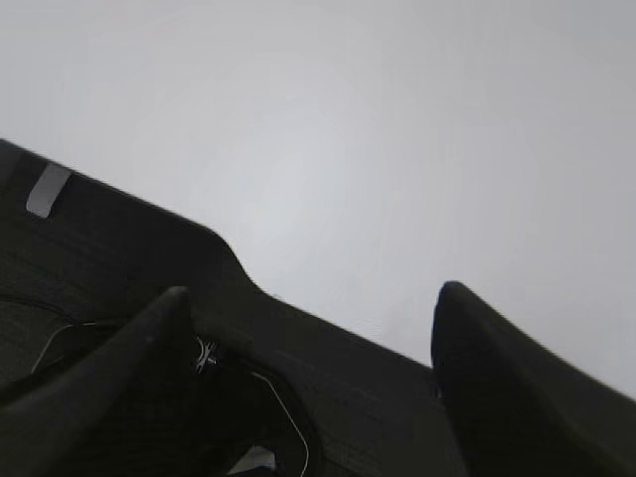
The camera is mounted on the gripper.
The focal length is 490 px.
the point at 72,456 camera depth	0.063 m
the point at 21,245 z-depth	1.039 m
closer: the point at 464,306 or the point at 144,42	the point at 464,306
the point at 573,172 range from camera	0.318 m
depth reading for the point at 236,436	0.788 m
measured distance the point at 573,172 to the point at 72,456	0.328 m
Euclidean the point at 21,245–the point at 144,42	0.857 m
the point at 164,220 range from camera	1.033 m
